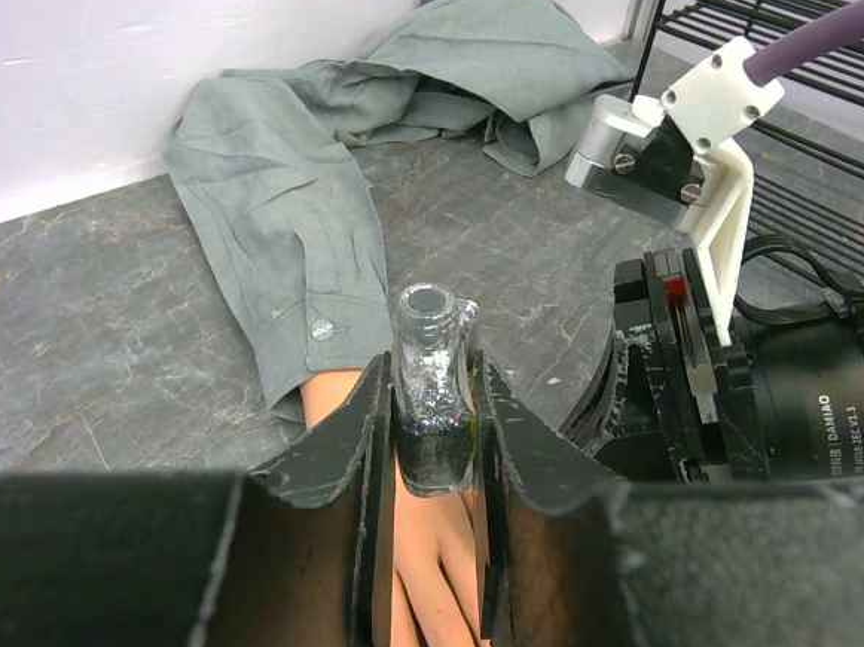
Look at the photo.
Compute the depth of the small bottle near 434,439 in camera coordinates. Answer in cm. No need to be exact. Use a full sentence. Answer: The camera sees the small bottle near 434,439 at a depth of 11 cm.
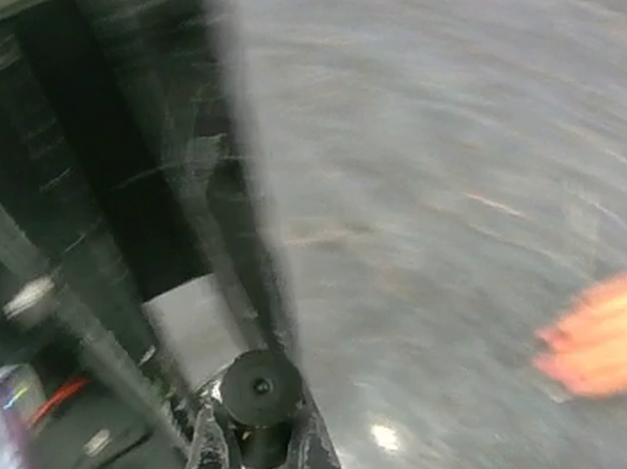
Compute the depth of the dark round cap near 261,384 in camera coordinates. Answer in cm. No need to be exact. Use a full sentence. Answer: The camera sees the dark round cap near 261,384 at a depth of 12 cm.
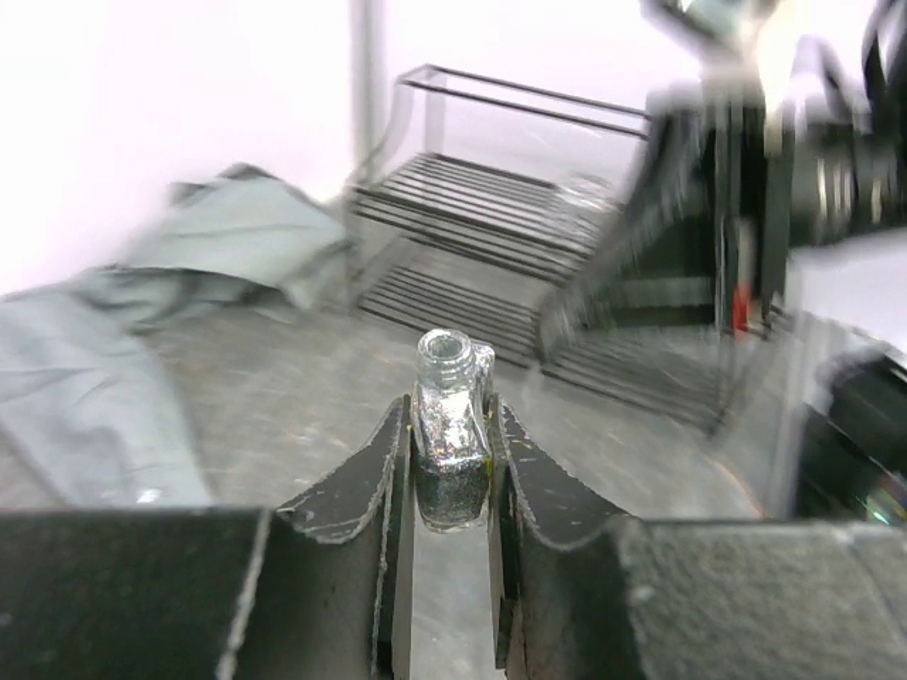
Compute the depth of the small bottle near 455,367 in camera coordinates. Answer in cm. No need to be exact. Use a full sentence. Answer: The camera sees the small bottle near 455,367 at a depth of 12 cm.
